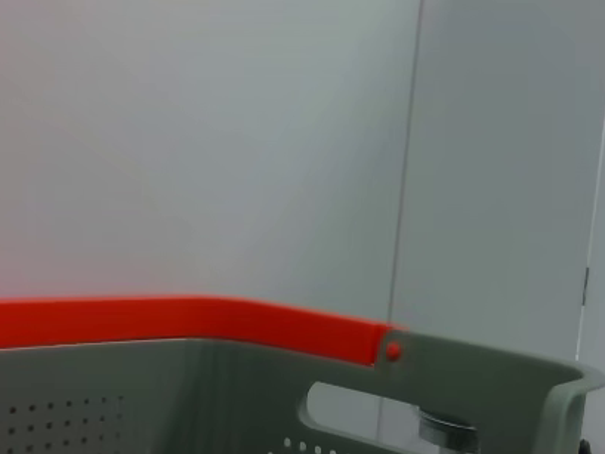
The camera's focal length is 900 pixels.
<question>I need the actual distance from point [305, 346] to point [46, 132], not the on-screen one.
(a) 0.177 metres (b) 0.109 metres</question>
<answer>a</answer>
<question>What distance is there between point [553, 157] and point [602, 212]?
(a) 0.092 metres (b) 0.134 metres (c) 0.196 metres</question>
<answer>b</answer>
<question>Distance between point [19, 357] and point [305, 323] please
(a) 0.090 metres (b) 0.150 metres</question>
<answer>b</answer>
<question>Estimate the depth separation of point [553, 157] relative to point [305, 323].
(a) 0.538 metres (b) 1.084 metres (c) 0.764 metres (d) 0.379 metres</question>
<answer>d</answer>
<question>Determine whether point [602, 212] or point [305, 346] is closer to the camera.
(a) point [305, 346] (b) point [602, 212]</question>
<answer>a</answer>
